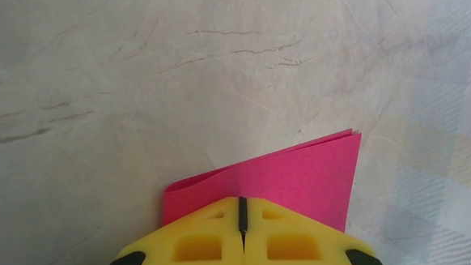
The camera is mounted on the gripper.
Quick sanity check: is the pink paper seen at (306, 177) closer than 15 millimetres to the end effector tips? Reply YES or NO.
NO
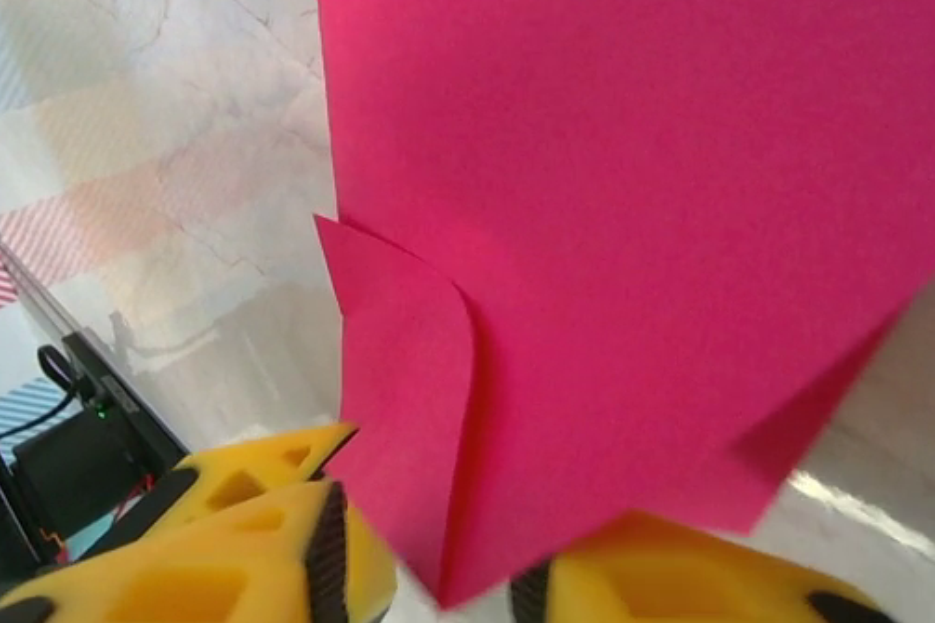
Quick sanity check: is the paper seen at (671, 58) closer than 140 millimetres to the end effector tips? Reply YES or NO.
YES
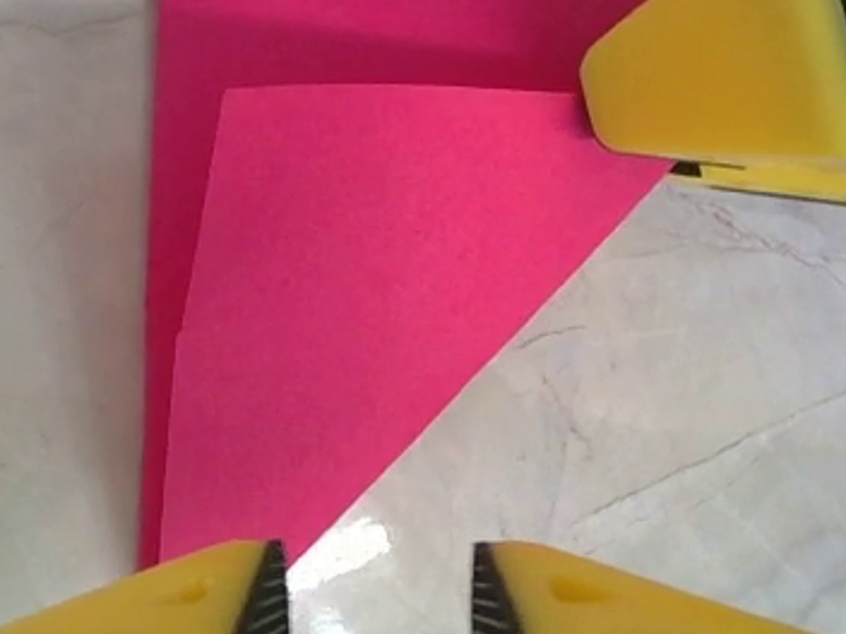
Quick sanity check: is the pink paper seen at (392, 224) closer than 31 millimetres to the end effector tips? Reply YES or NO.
NO
